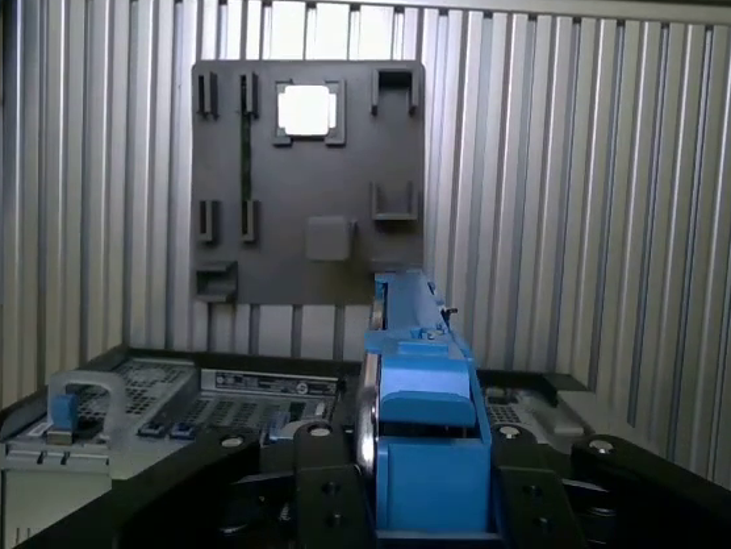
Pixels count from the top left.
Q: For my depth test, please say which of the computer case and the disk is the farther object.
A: computer case
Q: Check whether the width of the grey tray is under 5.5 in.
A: No
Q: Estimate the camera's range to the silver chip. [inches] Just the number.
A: 17.4
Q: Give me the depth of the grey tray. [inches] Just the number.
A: 18.1
